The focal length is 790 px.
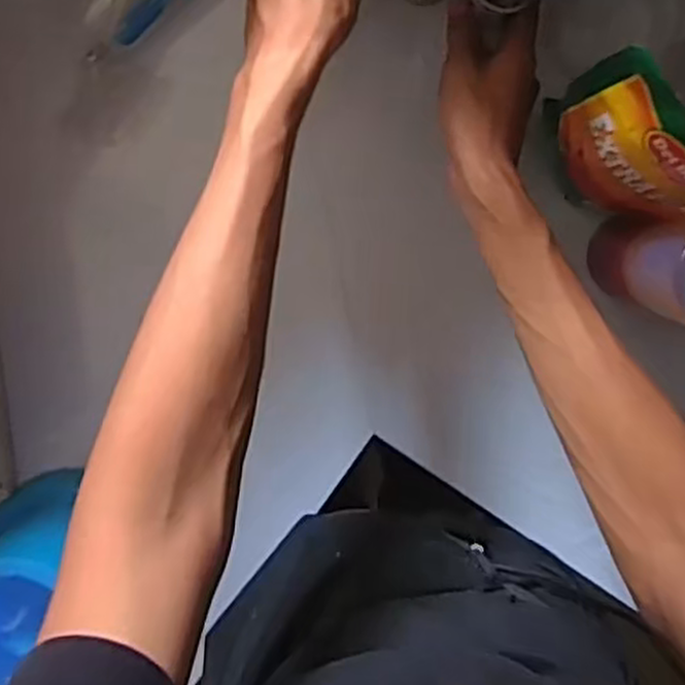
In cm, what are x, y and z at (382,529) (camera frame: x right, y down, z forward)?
(2.9, 13.3, 58.7)

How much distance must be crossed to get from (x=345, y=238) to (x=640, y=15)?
0.965ft

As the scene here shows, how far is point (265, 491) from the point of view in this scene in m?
0.675

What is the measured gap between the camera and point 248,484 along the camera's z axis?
0.675 metres

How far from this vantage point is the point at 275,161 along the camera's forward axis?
1.350 ft

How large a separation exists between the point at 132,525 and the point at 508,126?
330 millimetres

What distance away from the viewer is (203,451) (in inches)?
14.88

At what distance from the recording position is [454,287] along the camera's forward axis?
0.652 metres

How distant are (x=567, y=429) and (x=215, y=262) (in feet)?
0.777

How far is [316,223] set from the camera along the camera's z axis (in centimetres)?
64.7

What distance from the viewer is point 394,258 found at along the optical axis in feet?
2.136

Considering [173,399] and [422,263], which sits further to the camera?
[422,263]

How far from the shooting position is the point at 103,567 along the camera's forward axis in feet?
1.126

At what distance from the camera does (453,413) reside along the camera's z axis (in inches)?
26.49

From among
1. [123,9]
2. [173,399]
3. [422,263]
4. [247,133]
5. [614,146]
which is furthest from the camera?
[422,263]

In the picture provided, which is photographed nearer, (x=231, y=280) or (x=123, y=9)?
(x=231, y=280)

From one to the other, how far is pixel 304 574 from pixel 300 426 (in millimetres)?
125

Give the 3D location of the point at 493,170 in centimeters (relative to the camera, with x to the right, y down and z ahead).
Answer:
(9.6, -10.9, 48.9)

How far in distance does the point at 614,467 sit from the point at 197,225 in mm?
271

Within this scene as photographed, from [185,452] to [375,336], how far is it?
1.027 ft

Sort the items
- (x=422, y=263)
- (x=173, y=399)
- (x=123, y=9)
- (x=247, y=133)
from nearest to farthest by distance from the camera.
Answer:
(x=173, y=399), (x=247, y=133), (x=123, y=9), (x=422, y=263)

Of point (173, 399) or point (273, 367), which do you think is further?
point (273, 367)

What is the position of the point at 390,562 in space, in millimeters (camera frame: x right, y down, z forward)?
(35, 153, 577)
